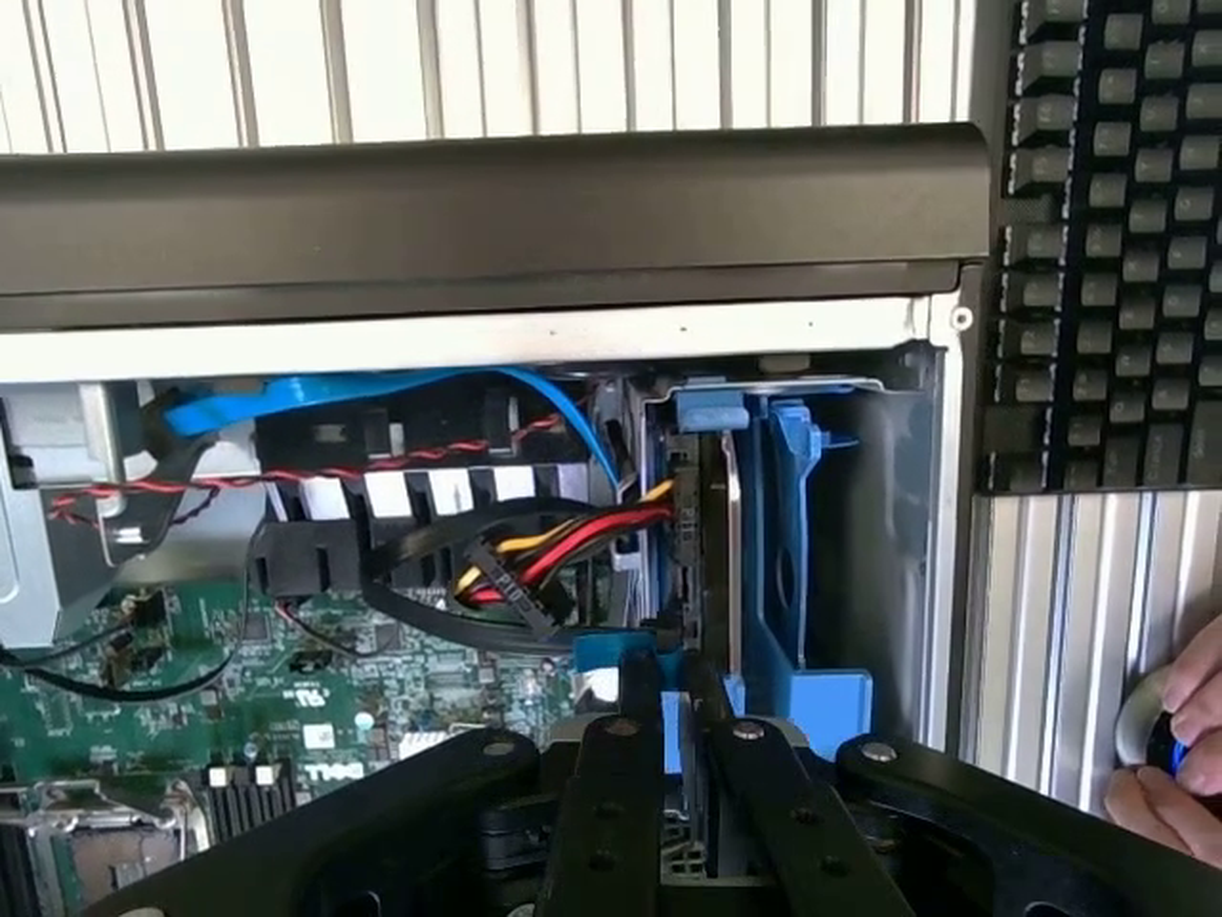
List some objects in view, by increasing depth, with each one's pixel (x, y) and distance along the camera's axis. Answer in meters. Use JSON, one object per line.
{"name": "black keyboard", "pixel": [1104, 354], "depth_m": 0.308}
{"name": "green circuit board", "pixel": [335, 719], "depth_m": 0.344}

